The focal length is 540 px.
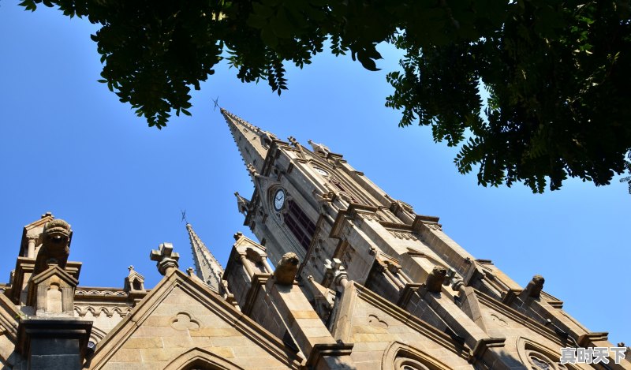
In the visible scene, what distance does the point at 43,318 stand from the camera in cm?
833

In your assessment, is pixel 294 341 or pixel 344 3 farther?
pixel 294 341

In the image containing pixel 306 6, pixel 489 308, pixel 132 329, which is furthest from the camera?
pixel 489 308

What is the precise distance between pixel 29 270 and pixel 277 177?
27.8m

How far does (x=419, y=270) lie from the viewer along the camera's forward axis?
23766 millimetres

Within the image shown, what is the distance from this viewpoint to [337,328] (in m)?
13.0

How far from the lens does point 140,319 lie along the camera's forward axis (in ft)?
35.7

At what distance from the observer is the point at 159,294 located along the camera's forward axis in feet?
38.8

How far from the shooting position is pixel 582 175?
437 inches

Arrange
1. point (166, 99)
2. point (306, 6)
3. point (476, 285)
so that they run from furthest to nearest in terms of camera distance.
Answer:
point (476, 285)
point (166, 99)
point (306, 6)

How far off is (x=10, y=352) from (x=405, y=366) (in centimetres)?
844

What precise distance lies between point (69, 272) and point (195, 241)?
126 ft

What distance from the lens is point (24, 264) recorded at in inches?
533

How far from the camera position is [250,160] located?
48.4 metres

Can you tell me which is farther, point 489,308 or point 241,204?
point 241,204

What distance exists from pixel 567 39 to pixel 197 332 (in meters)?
9.21

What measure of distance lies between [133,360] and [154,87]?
16.5 ft

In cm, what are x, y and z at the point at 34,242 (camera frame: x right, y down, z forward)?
(-956, 196, 1852)

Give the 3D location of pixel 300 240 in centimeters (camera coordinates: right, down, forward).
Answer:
(-101, 361, 3559)

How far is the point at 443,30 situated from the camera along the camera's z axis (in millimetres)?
6273

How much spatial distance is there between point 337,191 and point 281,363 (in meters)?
23.2

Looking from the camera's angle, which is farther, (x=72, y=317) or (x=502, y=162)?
(x=502, y=162)

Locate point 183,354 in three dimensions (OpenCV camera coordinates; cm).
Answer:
(-251, 322, 1034)
